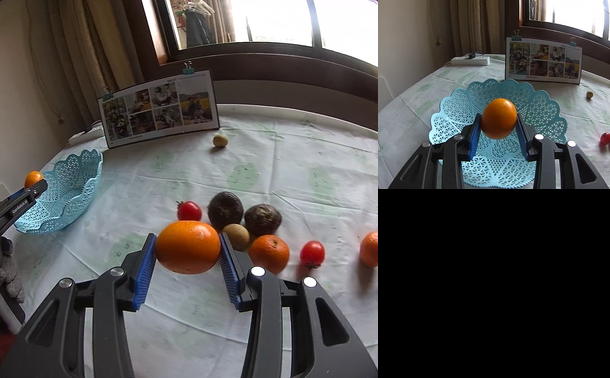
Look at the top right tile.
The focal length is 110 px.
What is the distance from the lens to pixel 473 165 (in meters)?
0.132

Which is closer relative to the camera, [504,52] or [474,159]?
[474,159]

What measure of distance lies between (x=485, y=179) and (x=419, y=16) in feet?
2.767

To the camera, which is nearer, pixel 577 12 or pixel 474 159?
pixel 474 159

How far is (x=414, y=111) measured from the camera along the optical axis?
0.240 metres

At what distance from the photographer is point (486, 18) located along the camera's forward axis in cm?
62.0

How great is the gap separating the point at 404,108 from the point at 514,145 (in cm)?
32.0

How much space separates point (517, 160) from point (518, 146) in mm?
32

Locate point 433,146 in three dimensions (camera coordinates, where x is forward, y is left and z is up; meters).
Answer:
(0.073, 0.050, -0.043)

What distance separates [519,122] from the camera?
0.103m

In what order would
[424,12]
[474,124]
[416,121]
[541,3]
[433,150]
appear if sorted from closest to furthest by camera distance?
[433,150] → [474,124] → [416,121] → [424,12] → [541,3]

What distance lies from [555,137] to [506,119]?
0.313 ft

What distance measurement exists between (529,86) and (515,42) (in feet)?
0.571

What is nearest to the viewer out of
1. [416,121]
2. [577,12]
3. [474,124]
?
[474,124]

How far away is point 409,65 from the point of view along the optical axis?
53.3cm

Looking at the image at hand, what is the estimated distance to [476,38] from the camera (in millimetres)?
678

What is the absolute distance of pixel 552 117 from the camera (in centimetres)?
17.0

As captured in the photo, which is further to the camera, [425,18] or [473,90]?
[425,18]

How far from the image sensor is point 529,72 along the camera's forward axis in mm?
343

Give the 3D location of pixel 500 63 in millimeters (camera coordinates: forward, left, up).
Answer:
(485, -32, 141)

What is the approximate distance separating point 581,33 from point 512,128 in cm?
90.0

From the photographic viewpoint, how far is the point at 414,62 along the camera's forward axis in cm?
55.8

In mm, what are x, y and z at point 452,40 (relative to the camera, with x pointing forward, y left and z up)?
(755, 339, 429)
